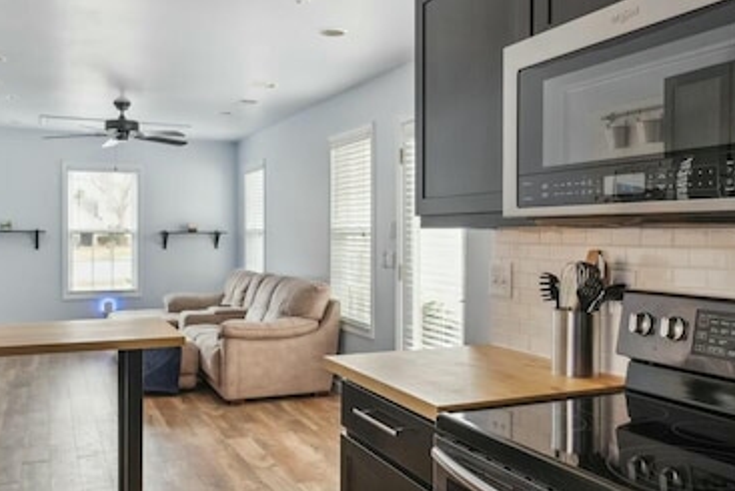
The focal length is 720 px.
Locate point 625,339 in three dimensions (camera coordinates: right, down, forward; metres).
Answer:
(0.67, 0.24, 1.89)

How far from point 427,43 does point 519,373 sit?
1.14 meters

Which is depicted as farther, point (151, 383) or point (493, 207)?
point (151, 383)

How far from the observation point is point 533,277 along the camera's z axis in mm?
2420

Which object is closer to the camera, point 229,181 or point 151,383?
point 151,383

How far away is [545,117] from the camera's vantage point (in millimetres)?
1771

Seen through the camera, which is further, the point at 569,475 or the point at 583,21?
the point at 583,21

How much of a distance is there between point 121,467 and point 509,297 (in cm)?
176

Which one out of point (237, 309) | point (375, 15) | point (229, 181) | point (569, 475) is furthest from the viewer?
point (229, 181)

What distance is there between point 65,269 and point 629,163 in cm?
797

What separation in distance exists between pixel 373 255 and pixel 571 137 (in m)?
3.93

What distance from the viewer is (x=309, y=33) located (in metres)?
4.30

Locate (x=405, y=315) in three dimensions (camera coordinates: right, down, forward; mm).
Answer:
(269, 501, 5171)

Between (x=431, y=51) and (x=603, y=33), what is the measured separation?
0.90m

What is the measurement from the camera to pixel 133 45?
4.54 m

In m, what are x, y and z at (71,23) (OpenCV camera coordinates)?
(-1.71, -1.28, 4.05)

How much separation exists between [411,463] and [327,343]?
13.5ft

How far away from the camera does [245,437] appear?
15.0 ft

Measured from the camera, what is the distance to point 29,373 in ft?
21.2

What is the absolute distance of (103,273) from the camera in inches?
337

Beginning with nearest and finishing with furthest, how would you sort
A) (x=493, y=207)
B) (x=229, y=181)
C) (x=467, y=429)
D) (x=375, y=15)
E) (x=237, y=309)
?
1. (x=467, y=429)
2. (x=493, y=207)
3. (x=375, y=15)
4. (x=237, y=309)
5. (x=229, y=181)

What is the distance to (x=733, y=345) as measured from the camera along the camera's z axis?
5.28 ft

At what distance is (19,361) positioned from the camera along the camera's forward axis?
714 centimetres
